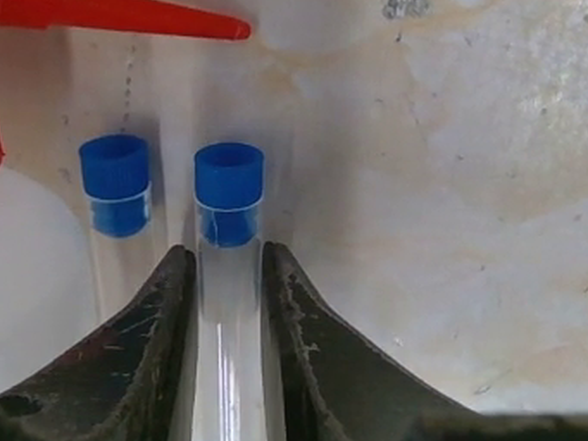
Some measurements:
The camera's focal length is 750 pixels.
distance camera the spot at (190, 95)
Measure in centimeters. Tell me briefly.

Somewhere near 13.6 cm.

If you measured straight from the spot at (181, 211) to the spot at (243, 69) with a ruler, what would you get in centimeters? Answer in a sentence.

My estimate is 3.2 cm.

Which is further off, the spot at (376, 76) or the spot at (509, 410)? Answer in a sentence.

The spot at (509, 410), it's more distant.

